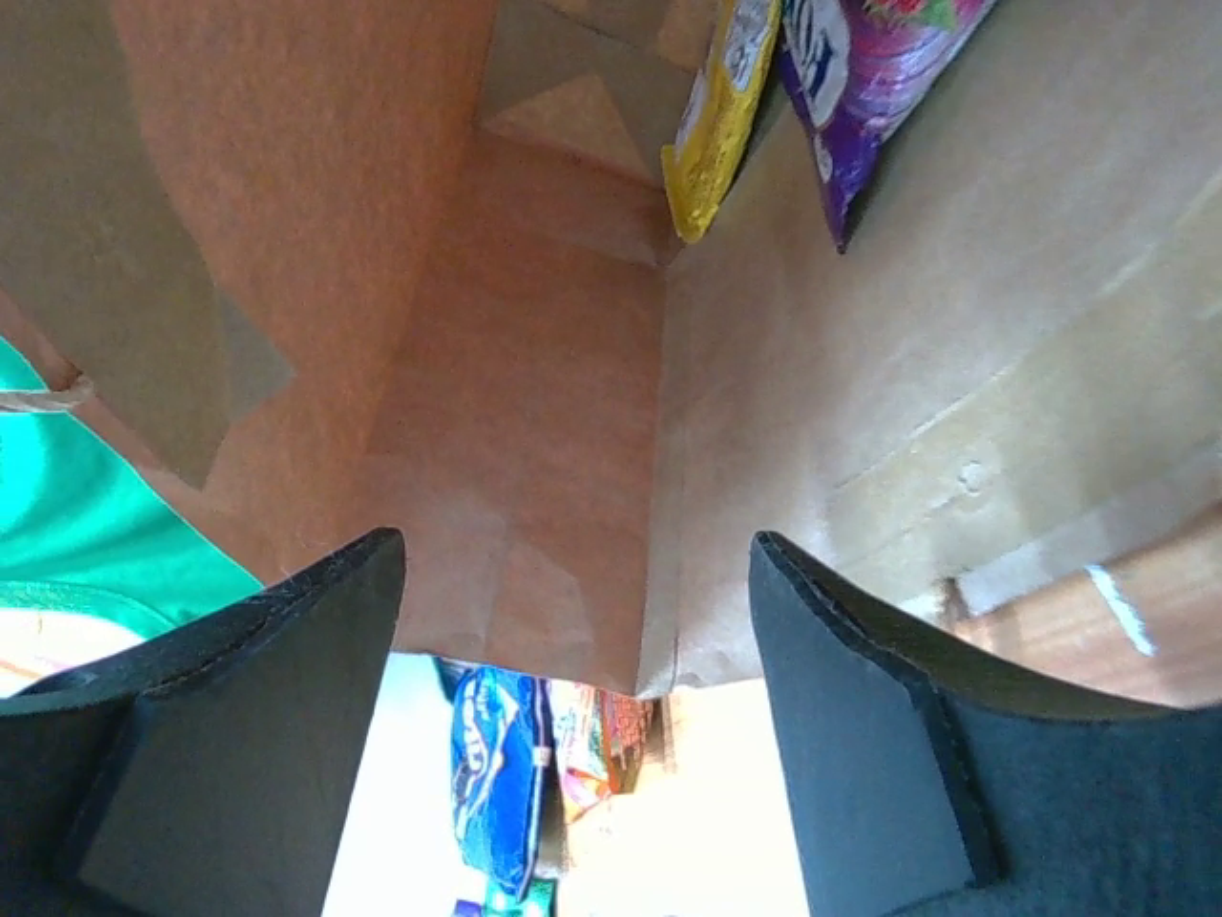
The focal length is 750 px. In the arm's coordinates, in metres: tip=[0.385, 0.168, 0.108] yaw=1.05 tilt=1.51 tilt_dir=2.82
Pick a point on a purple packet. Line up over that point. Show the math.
Purple packet: pixel (863, 62)
Going straight down, the gripper lands at: (962, 595)
Gap right in the picture ≈ 0.036 m, after correcting for the viewing angle (in raw pixels, the point is left of the landing spot)
Gap up in the picture ≈ 0.138 m
Picture right, in the arm's axes = (cos(yaw), sin(yaw)) = (cos(1.05), sin(1.05)) = (0.498, 0.867)
Picture up, in the arm's axes = (-sin(yaw), cos(yaw)) = (-0.867, 0.498)
Move = gap right * picture right + gap up * picture up = 0.036 * (0.498, 0.867) + 0.138 * (-0.867, 0.498) = (-0.102, 0.100) m
Target = tip + move = (0.385, 0.168) + (-0.102, 0.100) = (0.283, 0.268) m
Distance to move = sqrt((-0.102)^2 + 0.100^2) = 0.143 m
Lined up to begin with (within 0.02 m)? 0.143 >= 0.02, so no
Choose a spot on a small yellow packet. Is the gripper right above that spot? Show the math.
Small yellow packet: pixel (701, 157)
Going straight down, the gripper lands at: (962, 595)
Gap right in the picture ≈ -0.060 m
Gap up in the picture ≈ 0.209 m
Picture right, in the arm's axes = (cos(yaw), sin(yaw)) = (cos(1.05), sin(1.05)) = (0.498, 0.867)
Picture up, in the arm's axes = (-sin(yaw), cos(yaw)) = (-0.867, 0.498)
Move = gap right * picture right + gap up * picture up = -0.060 * (0.498, 0.867) + 0.209 * (-0.867, 0.498) = (-0.211, 0.052) m
Target = tip + move = (0.385, 0.168) + (-0.211, 0.052) = (0.174, 0.220) m
Distance to move = sqrt((-0.211)^2 + 0.052^2) = 0.217 m
Lined up (within 0.02 m)? 0.217 >= 0.02, so no
